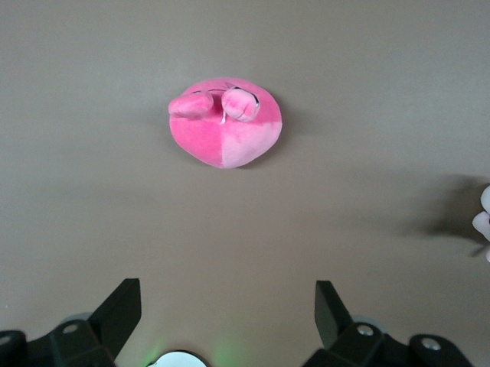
Suppose you set the pink toy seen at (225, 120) and the floppy ear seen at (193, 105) one over the other. Which one could fully conceal the other beneath it, the pink toy or the floppy ear?
Answer:
The pink toy.
Which would you need a smaller bag to carry, the floppy ear or the pink toy?
Answer:
The floppy ear.
